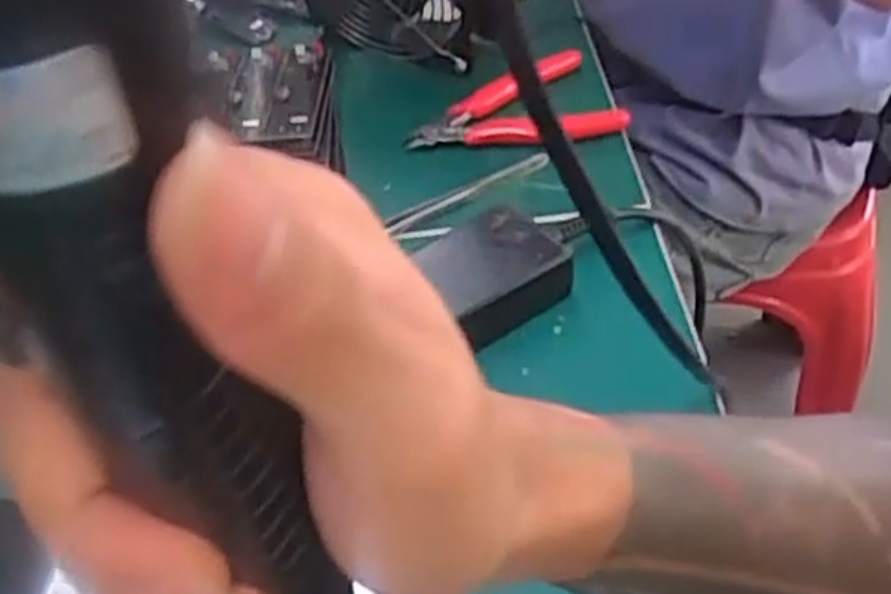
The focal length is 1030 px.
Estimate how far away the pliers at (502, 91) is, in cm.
60.1
